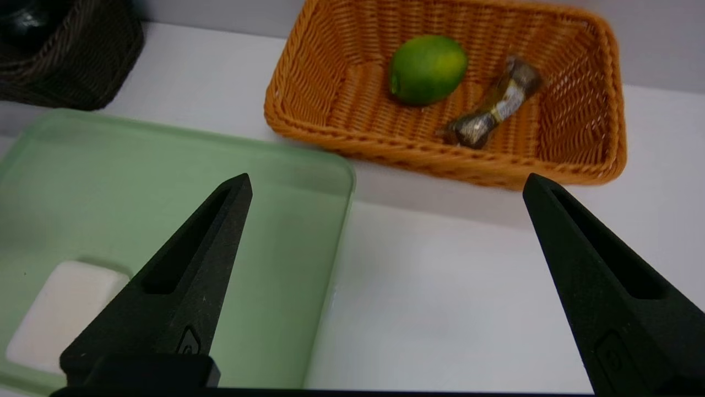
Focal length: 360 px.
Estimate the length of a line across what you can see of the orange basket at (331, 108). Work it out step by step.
Real size: about 29.7 cm
Opposite edges: (272, 76), (623, 103)
Size in pixels = sqrt((623 - 272)^2 + (103 - 76)^2) = 352 px
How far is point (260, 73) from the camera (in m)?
0.44
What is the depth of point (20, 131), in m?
0.41
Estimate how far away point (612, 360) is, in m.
0.07
